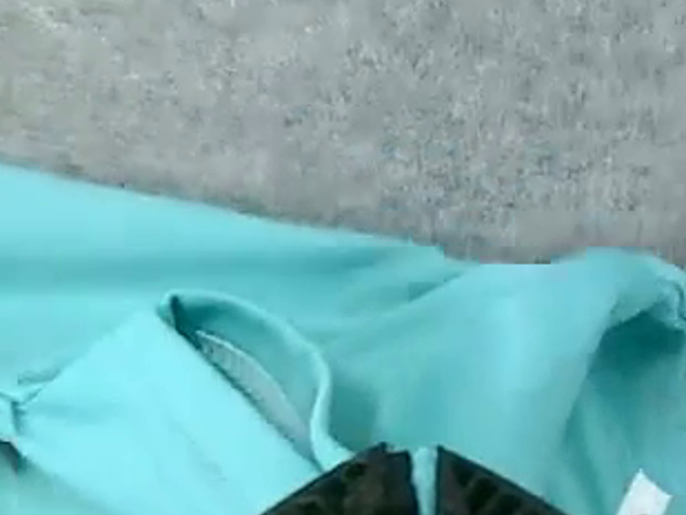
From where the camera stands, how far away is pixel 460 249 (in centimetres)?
25.1

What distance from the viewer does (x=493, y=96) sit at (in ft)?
0.83

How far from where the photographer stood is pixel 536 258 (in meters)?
0.25

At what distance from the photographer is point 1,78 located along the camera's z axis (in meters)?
0.27

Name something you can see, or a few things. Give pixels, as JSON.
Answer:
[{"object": "small white tag", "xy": [640, 505]}, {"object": "teal shirt", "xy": [502, 329]}]

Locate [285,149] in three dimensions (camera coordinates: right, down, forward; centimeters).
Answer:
(-1.4, -2.7, 26.0)

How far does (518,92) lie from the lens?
25.4 centimetres

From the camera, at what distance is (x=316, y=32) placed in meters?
0.26

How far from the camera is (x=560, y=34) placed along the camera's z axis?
25.4cm

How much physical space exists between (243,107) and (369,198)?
0.04 m

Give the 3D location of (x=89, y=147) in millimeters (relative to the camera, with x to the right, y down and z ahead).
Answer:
(-63, -27, 266)

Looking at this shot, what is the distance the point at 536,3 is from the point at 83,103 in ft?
0.39

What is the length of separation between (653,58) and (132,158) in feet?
0.44

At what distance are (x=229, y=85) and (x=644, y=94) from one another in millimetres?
105

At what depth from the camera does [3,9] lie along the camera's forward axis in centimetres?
27.3
